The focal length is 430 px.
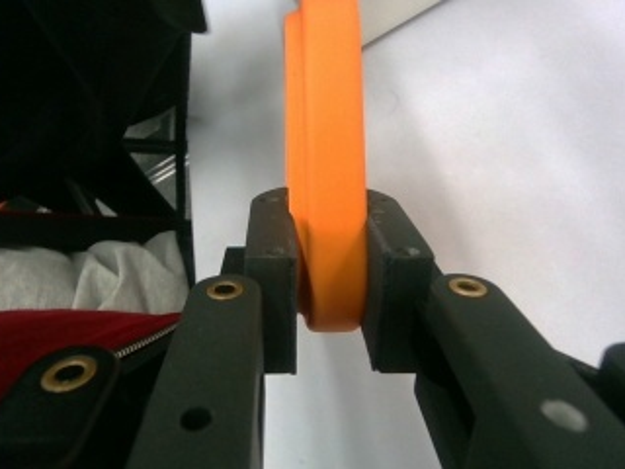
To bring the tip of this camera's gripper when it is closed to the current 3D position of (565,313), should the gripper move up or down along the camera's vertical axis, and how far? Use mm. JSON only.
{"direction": "down", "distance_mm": 27}

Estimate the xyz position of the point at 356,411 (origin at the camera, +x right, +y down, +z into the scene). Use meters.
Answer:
(0.021, 0.086, 0.208)

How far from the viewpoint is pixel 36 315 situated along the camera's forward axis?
245 millimetres

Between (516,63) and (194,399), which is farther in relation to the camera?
(516,63)

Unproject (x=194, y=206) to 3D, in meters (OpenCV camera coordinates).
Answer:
(-0.092, -0.022, 0.326)

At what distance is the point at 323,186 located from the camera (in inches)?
3.48

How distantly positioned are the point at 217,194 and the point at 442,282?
0.263 metres

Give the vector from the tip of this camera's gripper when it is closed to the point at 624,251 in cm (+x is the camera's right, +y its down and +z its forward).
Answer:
(12.9, 0.1, 7.4)

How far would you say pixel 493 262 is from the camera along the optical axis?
0.685 feet

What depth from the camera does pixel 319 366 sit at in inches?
8.89

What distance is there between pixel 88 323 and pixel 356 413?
173mm

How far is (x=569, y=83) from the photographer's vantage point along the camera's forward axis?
0.229m

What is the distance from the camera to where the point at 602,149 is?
208mm

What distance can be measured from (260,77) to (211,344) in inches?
13.03

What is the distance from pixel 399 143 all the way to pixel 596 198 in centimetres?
10.7

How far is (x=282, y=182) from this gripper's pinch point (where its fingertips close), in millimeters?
188

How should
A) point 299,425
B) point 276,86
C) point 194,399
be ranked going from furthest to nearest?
point 276,86 → point 299,425 → point 194,399

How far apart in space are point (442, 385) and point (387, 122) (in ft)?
0.742

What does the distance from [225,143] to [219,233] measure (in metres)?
0.083

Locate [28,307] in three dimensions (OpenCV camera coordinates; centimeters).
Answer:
(-18.8, 4.8, 27.0)

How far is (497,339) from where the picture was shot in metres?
0.063

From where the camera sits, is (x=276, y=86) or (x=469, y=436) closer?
(x=469, y=436)

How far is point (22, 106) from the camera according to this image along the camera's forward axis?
0.904 feet

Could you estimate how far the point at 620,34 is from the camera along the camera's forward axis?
228mm

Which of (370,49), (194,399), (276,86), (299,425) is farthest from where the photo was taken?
(276,86)

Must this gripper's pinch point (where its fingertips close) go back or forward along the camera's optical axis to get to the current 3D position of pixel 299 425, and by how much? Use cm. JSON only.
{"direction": "forward", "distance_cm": 10.5}

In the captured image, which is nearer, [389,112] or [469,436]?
[469,436]
